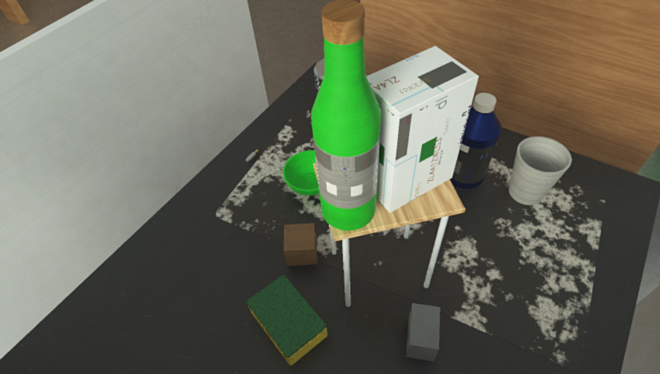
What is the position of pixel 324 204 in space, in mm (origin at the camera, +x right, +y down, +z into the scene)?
(-5, 18, 443)

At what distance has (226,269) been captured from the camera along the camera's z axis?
0.664 meters

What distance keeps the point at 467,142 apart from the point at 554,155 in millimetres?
148

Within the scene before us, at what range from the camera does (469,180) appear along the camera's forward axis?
2.363 feet

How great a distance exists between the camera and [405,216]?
0.467m

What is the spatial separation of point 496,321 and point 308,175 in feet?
1.247

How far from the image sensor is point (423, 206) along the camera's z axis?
1.555 feet

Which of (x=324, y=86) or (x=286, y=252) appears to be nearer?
(x=324, y=86)

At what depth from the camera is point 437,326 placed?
0.546 m

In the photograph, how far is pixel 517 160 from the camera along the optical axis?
0.666m

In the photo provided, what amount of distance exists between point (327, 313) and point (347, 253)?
0.153 m

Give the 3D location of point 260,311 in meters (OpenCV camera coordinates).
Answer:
(-0.094, 0.167, 0.581)

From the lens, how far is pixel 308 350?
1.889 feet

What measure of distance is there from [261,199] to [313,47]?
6.573ft

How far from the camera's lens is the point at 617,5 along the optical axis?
2.568ft

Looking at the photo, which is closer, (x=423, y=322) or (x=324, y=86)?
(x=324, y=86)

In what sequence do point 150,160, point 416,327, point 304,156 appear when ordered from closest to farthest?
1. point 416,327
2. point 304,156
3. point 150,160

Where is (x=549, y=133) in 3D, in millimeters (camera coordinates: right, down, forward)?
(529, -128, 1040)

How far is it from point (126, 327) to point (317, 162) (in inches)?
16.26

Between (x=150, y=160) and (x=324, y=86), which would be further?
(x=150, y=160)

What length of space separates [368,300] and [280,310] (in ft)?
0.423

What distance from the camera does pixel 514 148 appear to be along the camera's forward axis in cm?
79.3

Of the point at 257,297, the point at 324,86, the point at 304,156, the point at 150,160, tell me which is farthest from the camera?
the point at 150,160
